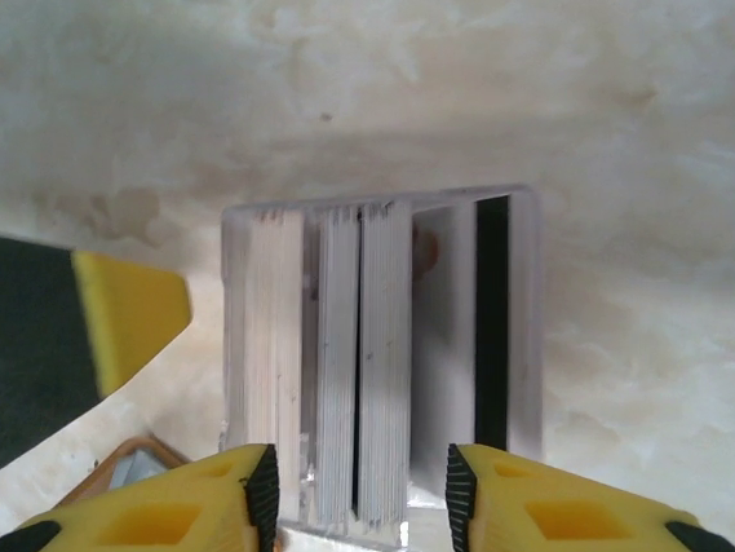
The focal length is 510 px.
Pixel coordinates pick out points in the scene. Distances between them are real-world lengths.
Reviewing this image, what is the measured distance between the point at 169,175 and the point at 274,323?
0.116 metres

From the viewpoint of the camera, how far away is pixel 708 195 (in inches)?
6.89

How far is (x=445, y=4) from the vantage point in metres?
0.200

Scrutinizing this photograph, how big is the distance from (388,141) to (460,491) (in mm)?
151

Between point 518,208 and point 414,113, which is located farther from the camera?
point 414,113

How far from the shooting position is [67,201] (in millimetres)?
246

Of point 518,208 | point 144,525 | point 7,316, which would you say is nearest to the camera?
point 144,525

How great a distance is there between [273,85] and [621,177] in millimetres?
145

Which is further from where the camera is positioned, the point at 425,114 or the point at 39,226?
the point at 39,226

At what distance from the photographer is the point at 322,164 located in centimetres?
21.2

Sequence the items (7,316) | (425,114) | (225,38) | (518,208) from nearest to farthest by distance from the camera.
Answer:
(7,316) → (518,208) → (425,114) → (225,38)

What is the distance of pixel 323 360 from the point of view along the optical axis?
0.140m

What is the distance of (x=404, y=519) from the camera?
0.131 meters

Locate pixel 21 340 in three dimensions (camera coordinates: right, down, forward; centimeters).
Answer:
(-7.4, 1.4, 10.6)

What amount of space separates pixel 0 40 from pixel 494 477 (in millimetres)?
319

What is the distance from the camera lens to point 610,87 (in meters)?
0.184

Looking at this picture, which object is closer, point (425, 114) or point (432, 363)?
point (432, 363)

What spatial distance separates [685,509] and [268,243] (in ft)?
0.550

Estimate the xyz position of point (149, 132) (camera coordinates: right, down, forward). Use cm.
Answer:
(-10.2, -6.7, 23.5)

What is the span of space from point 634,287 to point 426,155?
9.0 centimetres

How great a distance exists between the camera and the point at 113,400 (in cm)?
23.6

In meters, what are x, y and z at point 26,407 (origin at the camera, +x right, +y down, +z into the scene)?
(-0.073, 0.028, 0.107)

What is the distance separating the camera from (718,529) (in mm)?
172
